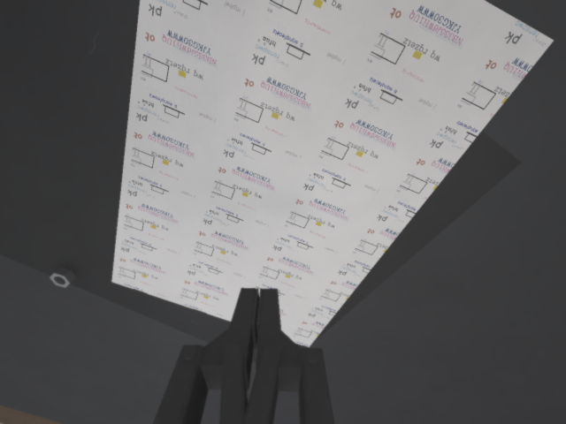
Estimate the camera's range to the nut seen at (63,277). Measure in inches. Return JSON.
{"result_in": 9.4}
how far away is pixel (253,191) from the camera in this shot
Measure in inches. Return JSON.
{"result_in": 7.5}
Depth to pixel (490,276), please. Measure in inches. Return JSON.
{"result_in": 8.4}
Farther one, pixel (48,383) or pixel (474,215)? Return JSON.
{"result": "pixel (48,383)"}
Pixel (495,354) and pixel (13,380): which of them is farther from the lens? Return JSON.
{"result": "pixel (13,380)"}
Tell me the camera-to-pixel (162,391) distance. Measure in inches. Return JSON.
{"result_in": 13.7}
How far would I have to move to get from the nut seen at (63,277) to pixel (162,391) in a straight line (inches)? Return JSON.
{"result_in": 8.5}
